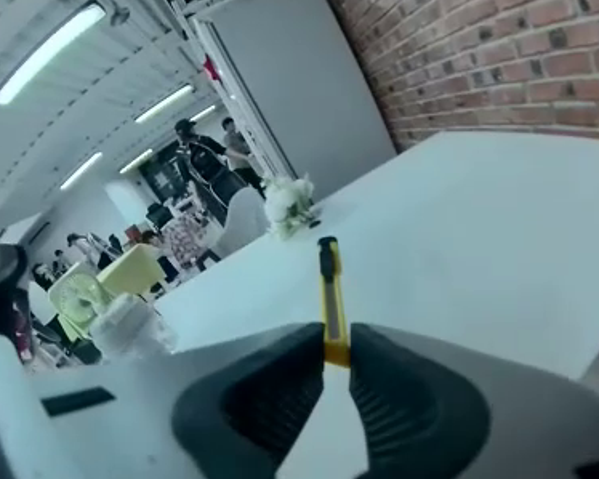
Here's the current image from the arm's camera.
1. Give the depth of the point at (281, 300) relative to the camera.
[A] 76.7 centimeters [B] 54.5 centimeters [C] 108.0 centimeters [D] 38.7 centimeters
D
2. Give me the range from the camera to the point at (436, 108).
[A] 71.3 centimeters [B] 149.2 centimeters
A
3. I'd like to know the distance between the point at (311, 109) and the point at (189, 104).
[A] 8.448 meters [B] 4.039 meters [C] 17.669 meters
B
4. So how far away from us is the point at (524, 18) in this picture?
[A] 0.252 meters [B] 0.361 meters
A
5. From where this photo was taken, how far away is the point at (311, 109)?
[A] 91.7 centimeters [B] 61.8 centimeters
A
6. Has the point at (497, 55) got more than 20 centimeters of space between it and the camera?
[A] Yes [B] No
A
